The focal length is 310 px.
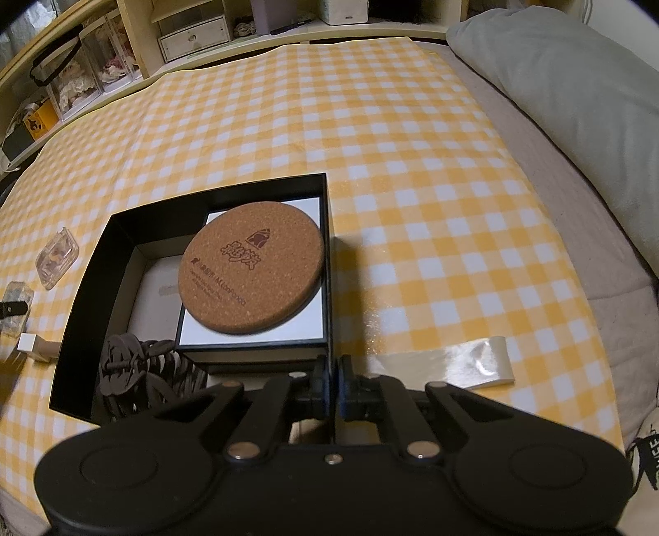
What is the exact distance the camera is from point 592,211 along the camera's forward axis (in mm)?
259

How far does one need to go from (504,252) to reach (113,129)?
0.64 metres

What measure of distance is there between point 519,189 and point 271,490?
0.33m

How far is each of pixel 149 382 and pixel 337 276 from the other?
0.15 meters

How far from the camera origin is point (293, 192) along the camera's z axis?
21.3 centimetres

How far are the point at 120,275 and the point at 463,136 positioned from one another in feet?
1.30

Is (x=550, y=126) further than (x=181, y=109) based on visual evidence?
No

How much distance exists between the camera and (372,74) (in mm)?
394

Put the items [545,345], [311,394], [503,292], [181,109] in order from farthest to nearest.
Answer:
[181,109] > [503,292] > [545,345] > [311,394]

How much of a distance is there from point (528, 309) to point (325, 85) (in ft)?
1.29

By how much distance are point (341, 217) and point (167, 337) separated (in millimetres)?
180

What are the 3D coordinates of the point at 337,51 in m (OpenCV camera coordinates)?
(0.003, -0.432, 0.443)

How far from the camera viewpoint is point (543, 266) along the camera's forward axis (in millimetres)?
225

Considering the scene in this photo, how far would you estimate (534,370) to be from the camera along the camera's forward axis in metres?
0.18

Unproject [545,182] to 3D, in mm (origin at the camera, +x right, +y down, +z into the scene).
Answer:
(244, -120, 281)

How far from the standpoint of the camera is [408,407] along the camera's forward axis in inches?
2.89

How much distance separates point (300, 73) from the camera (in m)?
0.40

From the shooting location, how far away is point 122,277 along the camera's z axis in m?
0.23

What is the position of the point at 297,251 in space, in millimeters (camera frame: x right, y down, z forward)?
(-22, -21, 179)

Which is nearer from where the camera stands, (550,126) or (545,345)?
(545,345)

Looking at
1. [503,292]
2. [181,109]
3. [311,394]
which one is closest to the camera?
[311,394]

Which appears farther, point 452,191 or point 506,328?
point 452,191

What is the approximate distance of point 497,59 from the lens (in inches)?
13.26
